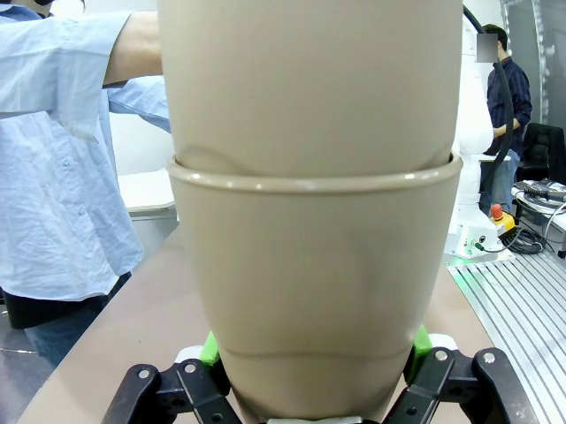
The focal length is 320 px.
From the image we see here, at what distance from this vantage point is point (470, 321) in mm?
385

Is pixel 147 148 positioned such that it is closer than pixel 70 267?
No

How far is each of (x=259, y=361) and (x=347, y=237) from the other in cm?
4.5

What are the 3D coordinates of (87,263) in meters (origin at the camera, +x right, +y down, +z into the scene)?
(-0.365, 0.087, 0.519)

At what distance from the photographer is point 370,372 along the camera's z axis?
0.268 ft

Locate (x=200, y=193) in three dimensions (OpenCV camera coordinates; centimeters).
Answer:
(-1.7, -0.5, 6.4)

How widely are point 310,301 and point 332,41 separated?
5.2 cm

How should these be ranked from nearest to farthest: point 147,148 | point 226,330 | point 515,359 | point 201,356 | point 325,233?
1. point 325,233
2. point 226,330
3. point 201,356
4. point 515,359
5. point 147,148

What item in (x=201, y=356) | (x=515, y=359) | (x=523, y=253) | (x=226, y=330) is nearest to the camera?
(x=226, y=330)

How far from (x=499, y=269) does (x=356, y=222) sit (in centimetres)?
87.4

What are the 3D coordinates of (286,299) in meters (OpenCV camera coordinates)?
(0.001, 0.018, 0.068)

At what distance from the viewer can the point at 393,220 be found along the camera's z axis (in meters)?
0.060

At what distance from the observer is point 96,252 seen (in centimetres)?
54.6

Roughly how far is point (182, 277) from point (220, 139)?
563 millimetres

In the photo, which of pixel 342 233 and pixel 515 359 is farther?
pixel 515 359

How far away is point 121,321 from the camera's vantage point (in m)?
0.455

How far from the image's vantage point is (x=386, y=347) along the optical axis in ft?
0.261

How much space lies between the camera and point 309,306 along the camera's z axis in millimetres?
69

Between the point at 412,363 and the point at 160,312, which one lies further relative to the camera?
the point at 160,312

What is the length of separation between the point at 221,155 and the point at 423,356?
3.63 inches

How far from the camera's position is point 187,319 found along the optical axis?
46.1cm

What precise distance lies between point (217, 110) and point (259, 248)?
2.8 cm

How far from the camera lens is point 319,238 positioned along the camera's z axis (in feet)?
0.200
